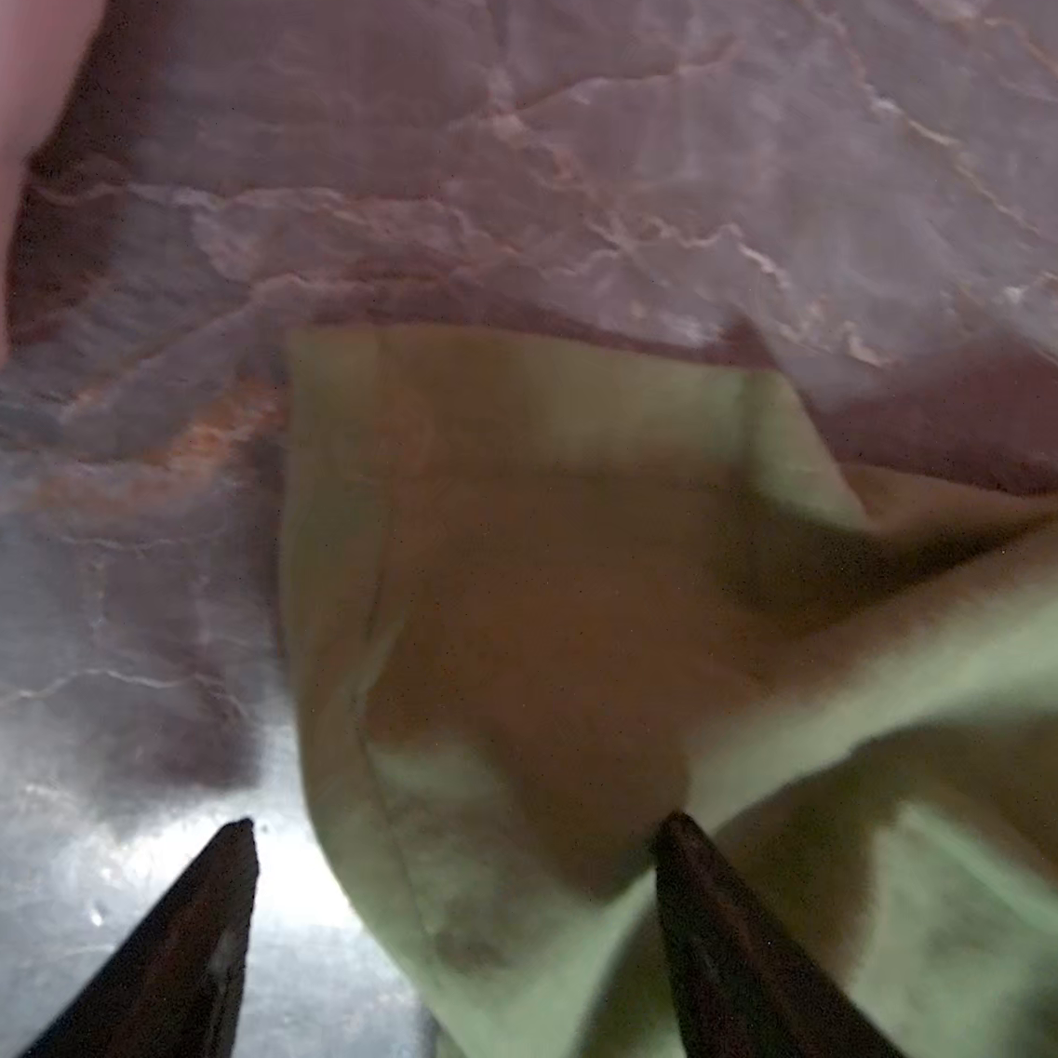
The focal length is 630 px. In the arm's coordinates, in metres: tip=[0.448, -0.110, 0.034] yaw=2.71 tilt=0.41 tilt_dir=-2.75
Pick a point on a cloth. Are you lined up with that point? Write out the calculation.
Cloth: pixel (981, 715)
Going straight down, the gripper lands at: (414, 768)
Offset right in the image ≈ 0.101 m
Offset up in the image ≈ 0.009 m
Image right, in the arm's axes = (cos(yaw), sin(yaw)) = (cos(2.71), sin(2.71)) = (-0.908, 0.418)
Image up, in the arm's axes = (-sin(yaw), cos(yaw)) = (-0.418, -0.908)
Move = offset right · image right + offset up · image up = 0.101 · (-0.908, 0.418) + 0.009 · (-0.418, -0.908) = (-0.095, 0.034) m
Goal = tip + move = (0.448, -0.110) + (-0.095, 0.034) = (0.353, -0.076) m
Length of the move = √((-0.095)² + 0.034²) = 0.101 m
Lined up (within 0.02 m)? 0.101 ≥ 0.02, so no
